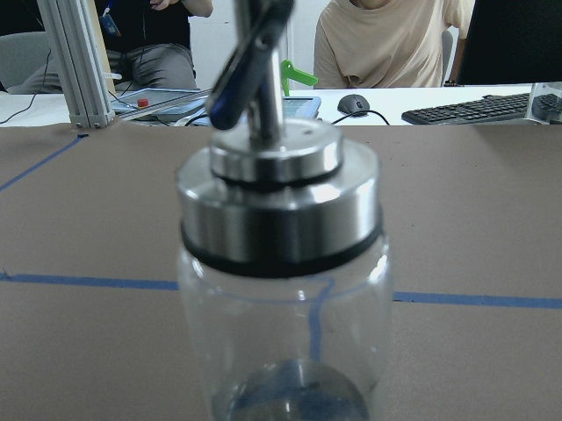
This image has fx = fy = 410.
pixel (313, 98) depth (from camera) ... 1071 mm
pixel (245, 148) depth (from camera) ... 90 mm
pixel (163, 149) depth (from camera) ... 588 mm
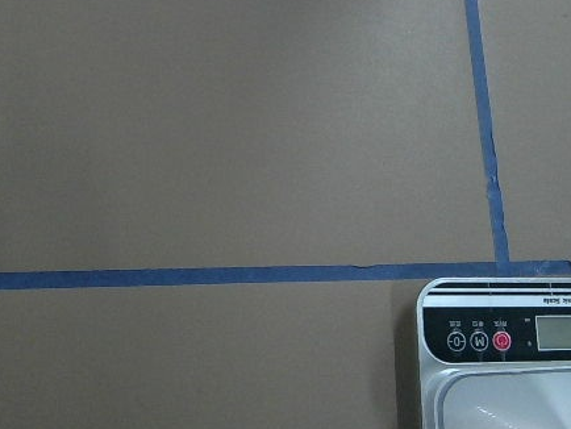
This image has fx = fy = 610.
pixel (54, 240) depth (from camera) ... 363 mm
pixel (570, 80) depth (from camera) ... 434 mm
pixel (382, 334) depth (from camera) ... 377 mm
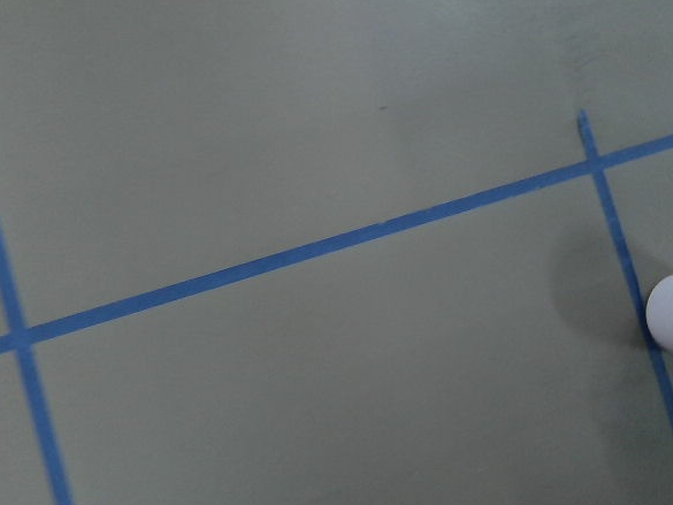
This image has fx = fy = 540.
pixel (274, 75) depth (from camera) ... 316 mm
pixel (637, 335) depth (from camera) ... 342 mm
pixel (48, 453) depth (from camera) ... 282 mm
